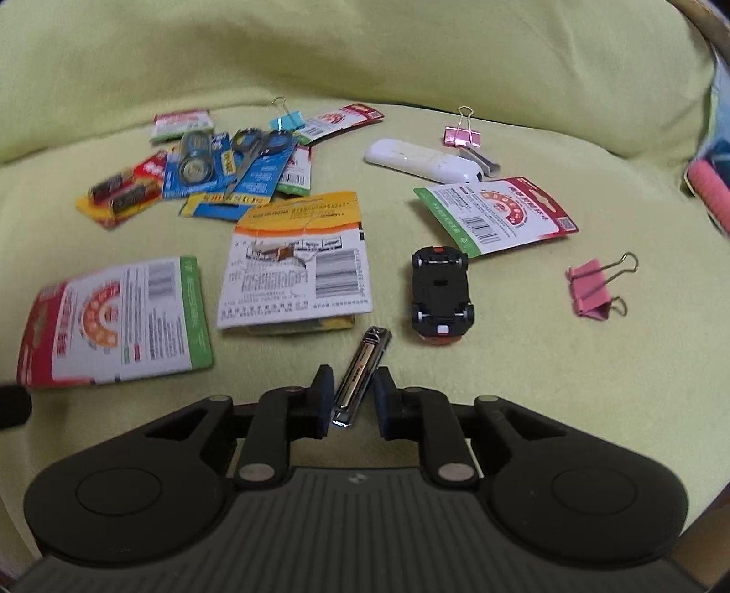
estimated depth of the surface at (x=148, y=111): 40 centimetres
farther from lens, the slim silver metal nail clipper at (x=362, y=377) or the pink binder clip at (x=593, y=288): the pink binder clip
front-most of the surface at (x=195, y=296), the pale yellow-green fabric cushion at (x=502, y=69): the surface at (x=195, y=296)
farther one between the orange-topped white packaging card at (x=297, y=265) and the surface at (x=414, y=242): the surface at (x=414, y=242)
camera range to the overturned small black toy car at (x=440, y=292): 18 centimetres
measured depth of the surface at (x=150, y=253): 20 centimetres
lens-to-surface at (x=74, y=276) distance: 18 centimetres
